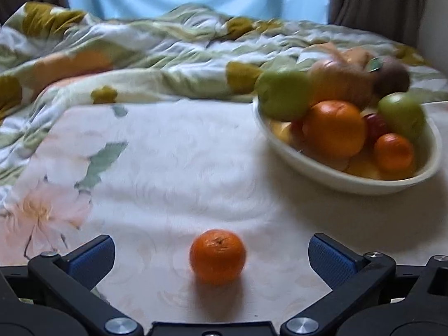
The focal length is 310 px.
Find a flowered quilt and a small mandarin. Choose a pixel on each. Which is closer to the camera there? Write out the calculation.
Flowered quilt: pixel (5, 78), depth: about 71.6 cm
Small mandarin: pixel (218, 256), depth: about 17.4 cm
Comparison: 17.4 < 71.6
Closer to the camera: small mandarin
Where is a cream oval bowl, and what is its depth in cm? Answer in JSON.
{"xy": [432, 144], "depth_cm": 24.4}
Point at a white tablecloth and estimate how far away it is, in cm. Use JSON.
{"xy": [170, 160], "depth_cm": 27.4}
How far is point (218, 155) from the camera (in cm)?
27.8
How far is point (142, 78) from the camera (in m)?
0.697
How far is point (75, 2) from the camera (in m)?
1.262
